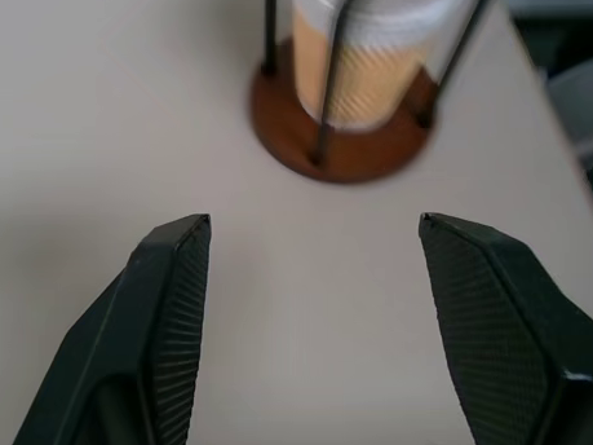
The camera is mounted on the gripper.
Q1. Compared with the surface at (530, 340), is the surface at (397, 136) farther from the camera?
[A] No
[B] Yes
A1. B

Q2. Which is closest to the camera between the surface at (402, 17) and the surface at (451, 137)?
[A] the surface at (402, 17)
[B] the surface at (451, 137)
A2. A

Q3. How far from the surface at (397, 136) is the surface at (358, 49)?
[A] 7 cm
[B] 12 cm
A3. A

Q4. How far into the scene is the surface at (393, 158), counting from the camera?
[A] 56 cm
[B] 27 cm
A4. B

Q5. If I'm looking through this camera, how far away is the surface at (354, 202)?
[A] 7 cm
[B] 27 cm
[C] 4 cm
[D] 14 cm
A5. B

